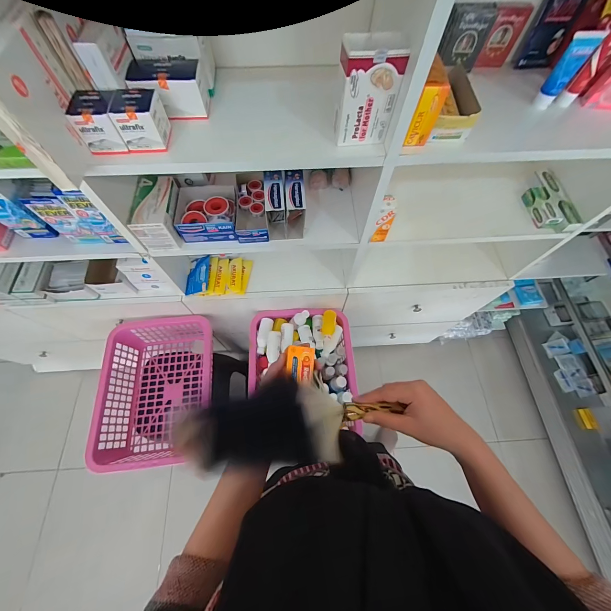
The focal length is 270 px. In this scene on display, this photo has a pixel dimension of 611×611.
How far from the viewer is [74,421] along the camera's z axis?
4.168 ft

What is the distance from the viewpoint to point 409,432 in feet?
1.111

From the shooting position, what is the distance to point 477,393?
1363 millimetres

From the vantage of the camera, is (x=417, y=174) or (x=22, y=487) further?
(x=22, y=487)

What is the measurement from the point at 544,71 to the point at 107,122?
2.372 ft

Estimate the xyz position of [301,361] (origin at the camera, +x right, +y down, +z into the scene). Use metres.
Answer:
(-0.005, 0.080, 0.390)

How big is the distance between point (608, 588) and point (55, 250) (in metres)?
1.067

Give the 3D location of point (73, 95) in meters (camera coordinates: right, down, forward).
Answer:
(-0.325, -0.295, 0.385)

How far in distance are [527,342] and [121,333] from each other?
5.657 ft

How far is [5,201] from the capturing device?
0.521m

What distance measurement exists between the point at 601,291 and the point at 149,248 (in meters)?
1.907

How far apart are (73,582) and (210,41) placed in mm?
1948

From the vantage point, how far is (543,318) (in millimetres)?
1360

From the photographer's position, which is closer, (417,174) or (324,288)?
(417,174)

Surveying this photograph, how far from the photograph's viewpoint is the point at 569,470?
1.120 meters

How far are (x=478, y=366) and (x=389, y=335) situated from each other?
0.582 m

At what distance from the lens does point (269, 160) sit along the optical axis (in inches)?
18.63

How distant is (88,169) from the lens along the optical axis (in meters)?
0.402

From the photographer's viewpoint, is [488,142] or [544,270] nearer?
[488,142]

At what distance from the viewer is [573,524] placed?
112.7 cm

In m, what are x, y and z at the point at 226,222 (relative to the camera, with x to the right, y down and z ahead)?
(-0.166, -0.176, 0.580)

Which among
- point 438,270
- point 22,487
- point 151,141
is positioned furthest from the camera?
point 22,487

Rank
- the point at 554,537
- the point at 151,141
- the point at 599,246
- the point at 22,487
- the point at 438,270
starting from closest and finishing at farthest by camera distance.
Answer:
1. the point at 554,537
2. the point at 151,141
3. the point at 438,270
4. the point at 599,246
5. the point at 22,487
